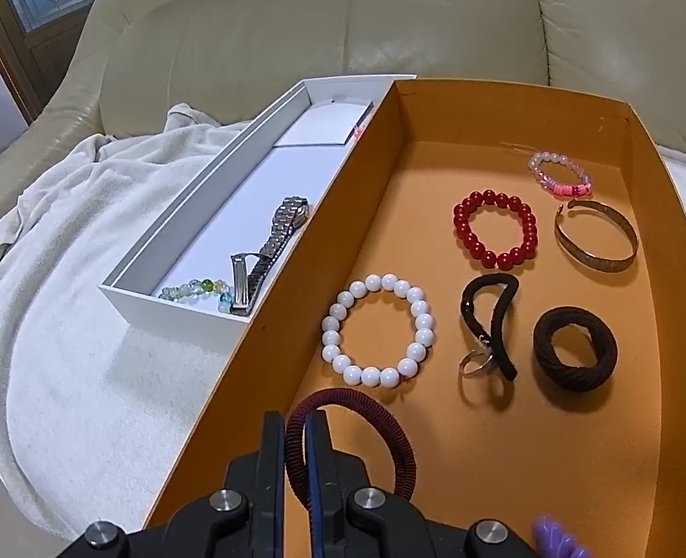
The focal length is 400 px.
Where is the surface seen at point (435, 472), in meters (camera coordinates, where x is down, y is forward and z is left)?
(0.082, 0.153, -0.042)

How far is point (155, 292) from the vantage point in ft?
0.858

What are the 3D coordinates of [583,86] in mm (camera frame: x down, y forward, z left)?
(-223, 354, -281)

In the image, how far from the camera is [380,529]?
67 millimetres

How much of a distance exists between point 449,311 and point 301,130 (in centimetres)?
27.1

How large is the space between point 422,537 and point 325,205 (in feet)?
0.548

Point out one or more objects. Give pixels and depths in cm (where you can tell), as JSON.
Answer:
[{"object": "white tray", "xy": [185, 213], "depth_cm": 28.7}, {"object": "dark red hair band", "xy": [353, 446]}]

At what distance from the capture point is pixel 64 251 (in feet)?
1.090

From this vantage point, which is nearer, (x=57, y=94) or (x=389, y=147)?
(x=389, y=147)

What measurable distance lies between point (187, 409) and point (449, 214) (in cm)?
20.7

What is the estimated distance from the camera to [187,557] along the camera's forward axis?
0.054m

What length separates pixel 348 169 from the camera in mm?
226

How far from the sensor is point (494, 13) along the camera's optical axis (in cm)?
37.0

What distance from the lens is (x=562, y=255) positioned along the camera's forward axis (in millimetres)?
218

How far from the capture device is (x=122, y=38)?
569 mm

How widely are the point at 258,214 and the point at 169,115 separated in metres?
0.287

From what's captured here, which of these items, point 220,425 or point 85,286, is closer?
point 220,425

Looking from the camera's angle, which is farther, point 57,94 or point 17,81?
point 17,81
